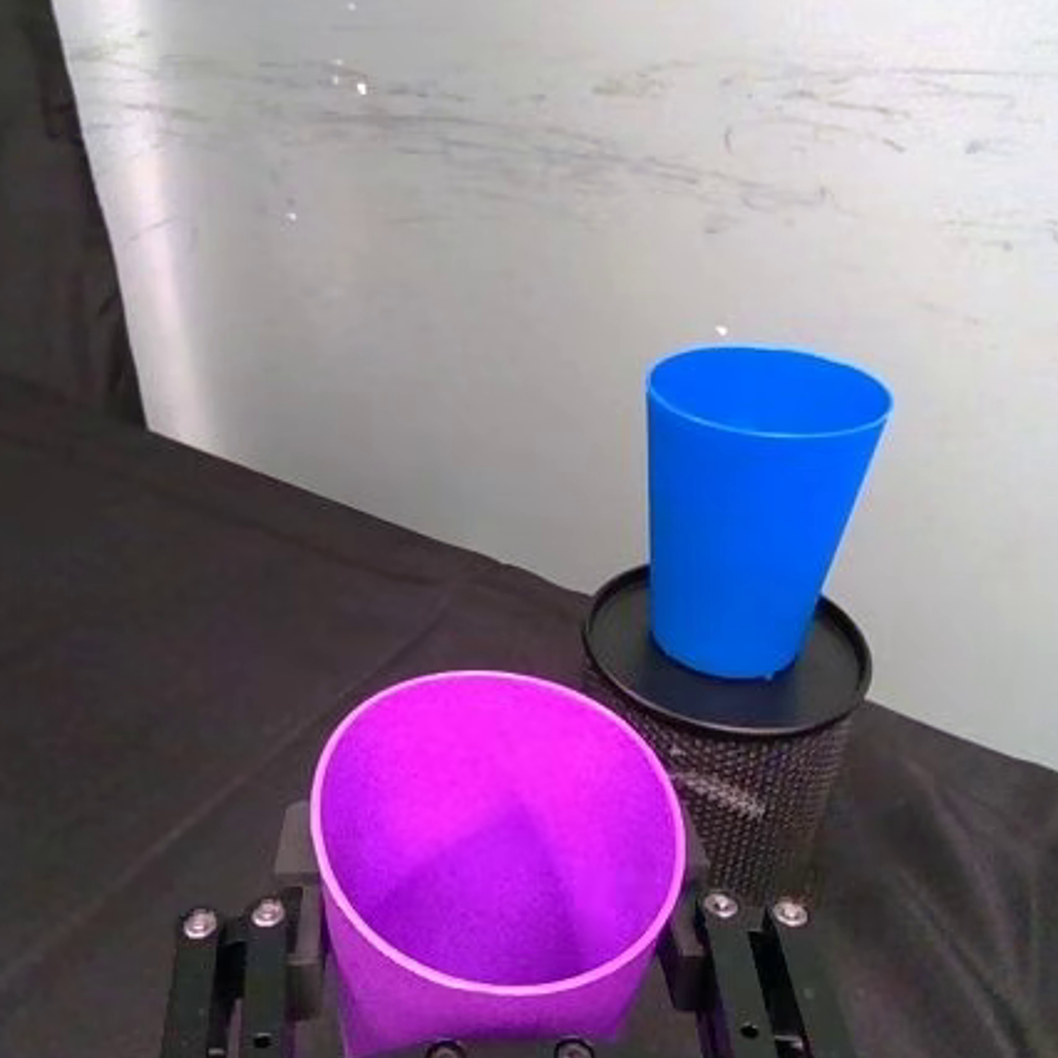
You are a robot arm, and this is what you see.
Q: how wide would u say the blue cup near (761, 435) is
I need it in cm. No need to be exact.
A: The blue cup near (761, 435): about 5 cm.
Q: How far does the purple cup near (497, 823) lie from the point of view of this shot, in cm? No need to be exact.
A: Maybe 17 cm.
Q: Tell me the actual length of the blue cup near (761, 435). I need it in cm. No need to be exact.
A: My estimate is 10 cm.
